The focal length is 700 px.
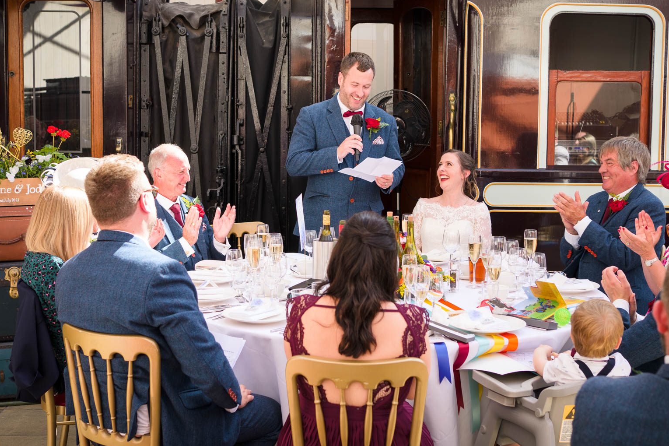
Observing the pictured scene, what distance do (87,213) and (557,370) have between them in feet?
6.73

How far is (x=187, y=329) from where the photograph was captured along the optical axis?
7.45 feet

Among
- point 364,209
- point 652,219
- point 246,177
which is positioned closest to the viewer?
point 652,219

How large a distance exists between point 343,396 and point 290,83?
14.3 feet

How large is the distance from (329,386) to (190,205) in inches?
96.5

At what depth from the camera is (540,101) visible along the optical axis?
5640mm

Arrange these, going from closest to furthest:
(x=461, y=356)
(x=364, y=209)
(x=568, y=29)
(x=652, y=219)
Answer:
(x=461, y=356) → (x=652, y=219) → (x=364, y=209) → (x=568, y=29)

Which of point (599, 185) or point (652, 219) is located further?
point (599, 185)

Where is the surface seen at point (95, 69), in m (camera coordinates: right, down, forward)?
(-1.94, -1.25, 5.79)

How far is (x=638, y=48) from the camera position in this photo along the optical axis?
6.86 meters

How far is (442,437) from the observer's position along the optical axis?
262 centimetres

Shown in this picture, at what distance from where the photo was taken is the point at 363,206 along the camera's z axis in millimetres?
4944

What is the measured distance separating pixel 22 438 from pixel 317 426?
2.61 metres

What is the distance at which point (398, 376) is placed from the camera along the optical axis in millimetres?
2004

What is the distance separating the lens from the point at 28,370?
9.30 feet

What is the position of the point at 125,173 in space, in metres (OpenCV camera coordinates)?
(-0.70, -0.17, 2.39)

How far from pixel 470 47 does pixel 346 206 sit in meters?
1.80

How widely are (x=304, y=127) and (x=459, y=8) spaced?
1.70 metres

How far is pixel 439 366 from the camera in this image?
2558mm

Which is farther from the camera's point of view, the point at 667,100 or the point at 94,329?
the point at 667,100

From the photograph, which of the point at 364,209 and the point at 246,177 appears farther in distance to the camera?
the point at 246,177

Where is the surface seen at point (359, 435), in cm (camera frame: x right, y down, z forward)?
(8, 65, 215)

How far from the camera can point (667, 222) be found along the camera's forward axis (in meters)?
5.52
